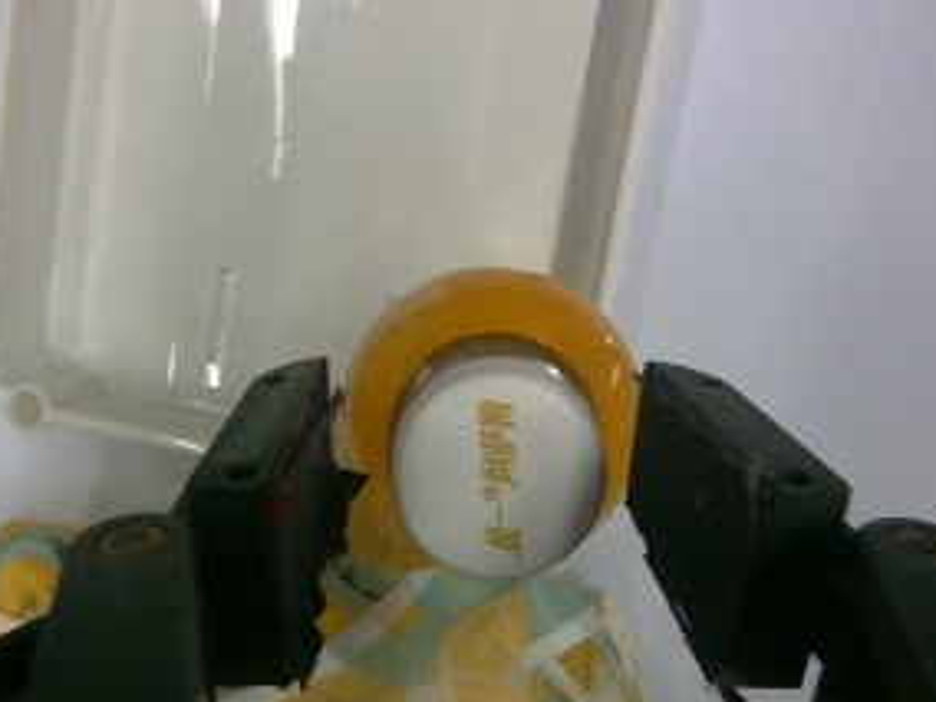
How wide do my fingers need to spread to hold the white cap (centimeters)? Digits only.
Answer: 2.8
